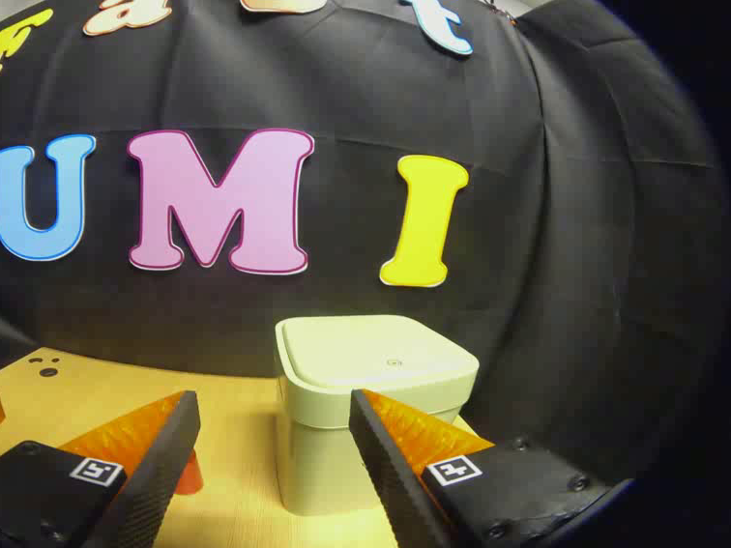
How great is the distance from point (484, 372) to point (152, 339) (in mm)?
874

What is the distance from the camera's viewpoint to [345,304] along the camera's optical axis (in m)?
0.64

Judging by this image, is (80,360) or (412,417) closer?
(412,417)

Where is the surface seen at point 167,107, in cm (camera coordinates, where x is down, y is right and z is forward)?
(-34.5, -32.6, 39.6)

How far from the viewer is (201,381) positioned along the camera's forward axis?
2.059 ft

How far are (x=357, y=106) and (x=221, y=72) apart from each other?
0.871ft

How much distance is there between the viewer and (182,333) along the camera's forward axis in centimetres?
58.2

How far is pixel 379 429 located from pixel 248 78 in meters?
0.61

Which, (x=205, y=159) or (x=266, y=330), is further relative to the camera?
(x=266, y=330)

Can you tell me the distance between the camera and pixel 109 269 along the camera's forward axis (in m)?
0.46

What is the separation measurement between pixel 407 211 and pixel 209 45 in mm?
540

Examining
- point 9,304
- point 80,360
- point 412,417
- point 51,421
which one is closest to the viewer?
point 412,417

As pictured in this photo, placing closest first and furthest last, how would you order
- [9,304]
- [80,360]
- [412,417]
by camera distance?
[412,417], [9,304], [80,360]

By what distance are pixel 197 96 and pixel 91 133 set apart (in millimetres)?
224

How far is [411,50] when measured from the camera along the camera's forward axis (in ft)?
1.68

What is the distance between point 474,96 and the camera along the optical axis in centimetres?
58.0

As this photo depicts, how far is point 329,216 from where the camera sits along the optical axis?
56.5 cm

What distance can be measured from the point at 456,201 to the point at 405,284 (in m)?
0.23

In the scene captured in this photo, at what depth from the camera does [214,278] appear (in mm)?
540

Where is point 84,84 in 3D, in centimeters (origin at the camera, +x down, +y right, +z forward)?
(-43.2, -49.6, 29.8)

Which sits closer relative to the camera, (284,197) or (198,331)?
(284,197)

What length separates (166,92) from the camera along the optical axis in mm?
384

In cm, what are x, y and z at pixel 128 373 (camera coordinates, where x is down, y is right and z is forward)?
(29.3, -55.6, 56.0)
